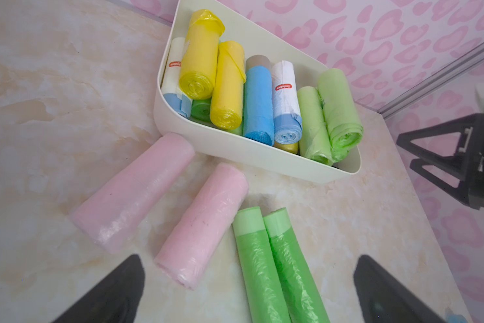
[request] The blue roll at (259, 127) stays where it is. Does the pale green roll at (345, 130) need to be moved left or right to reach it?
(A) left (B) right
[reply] (A)
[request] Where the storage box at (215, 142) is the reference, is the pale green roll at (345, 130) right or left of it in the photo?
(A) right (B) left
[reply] (A)
